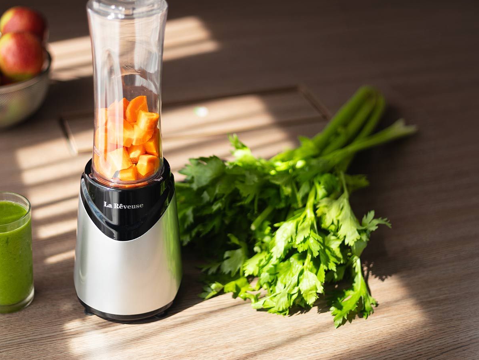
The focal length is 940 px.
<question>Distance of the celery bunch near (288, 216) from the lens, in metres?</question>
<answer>I'd estimate 1.120 m.</answer>
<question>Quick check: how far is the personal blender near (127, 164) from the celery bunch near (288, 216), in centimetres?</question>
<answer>They're about 23.2 cm apart.</answer>
